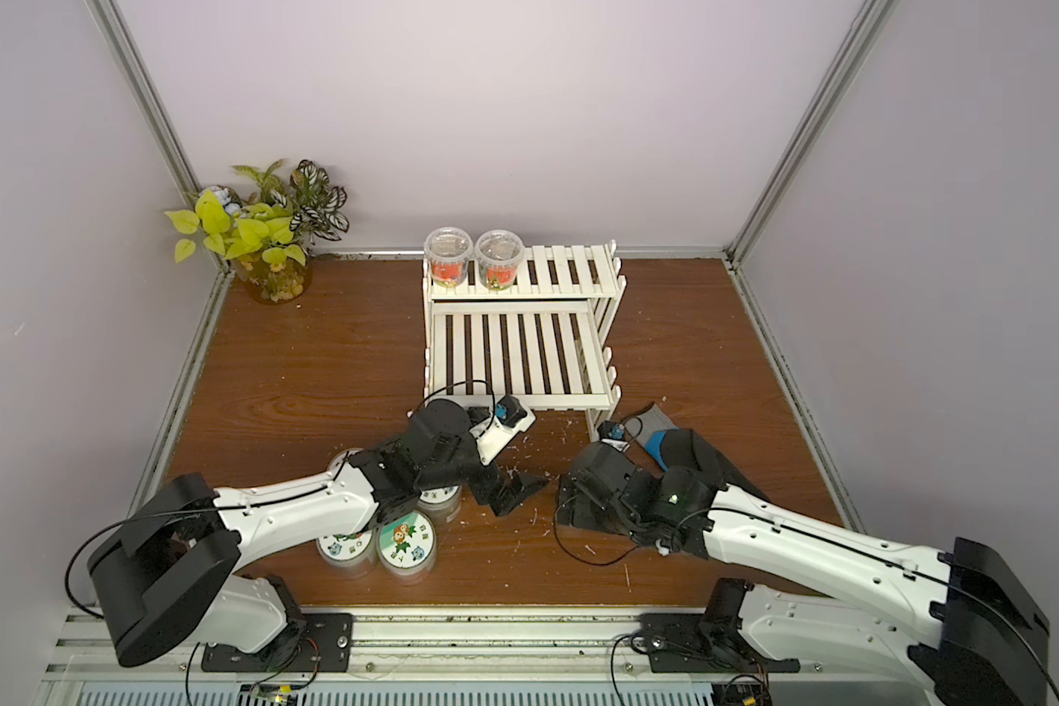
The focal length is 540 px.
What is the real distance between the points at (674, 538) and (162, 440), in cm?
89.4
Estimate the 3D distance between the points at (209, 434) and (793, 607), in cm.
89.5
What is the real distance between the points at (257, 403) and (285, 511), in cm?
53.3
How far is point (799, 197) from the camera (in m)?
1.08
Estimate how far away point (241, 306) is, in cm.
116.0
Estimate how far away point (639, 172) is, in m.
1.10
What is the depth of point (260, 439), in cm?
95.4
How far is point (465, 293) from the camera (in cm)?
79.7
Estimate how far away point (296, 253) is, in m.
0.97
